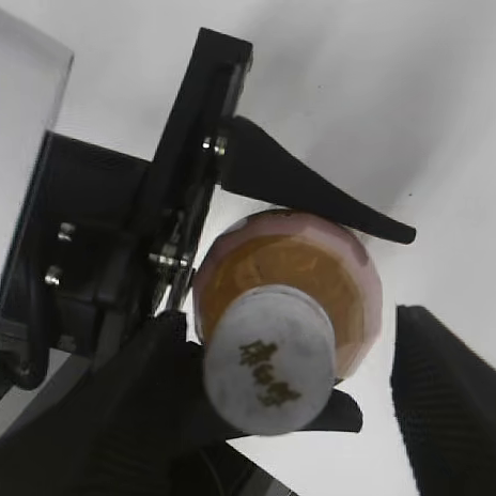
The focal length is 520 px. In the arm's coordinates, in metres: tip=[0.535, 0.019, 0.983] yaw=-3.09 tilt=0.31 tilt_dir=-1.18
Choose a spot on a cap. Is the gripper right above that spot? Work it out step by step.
Cap: pixel (269, 363)
Going straight down, the gripper lands at: (291, 347)
Offset right in the picture ≈ -0.003 m
Offset up in the picture ≈ 0.001 m
Picture right, in the arm's axes = (cos(yaw), sin(yaw)) = (cos(-3.09), sin(-3.09)) = (-0.999, -0.052)
Picture up, in the arm's axes = (-sin(yaw), cos(yaw)) = (0.052, -0.999)
Move = offset right × picture right + offset up × picture up = -0.003 × (-0.999, -0.052) + 0.001 × (0.052, -0.999) = (0.003, -0.001) m
Target = tip + move = (0.535, 0.019) + (0.003, -0.001) = (0.538, 0.018) m
Length of the move = √(0.003² + (-0.001)²) = 0.003 m
Lined up (within 0.02 m)? 0.003 < 0.02, so yes
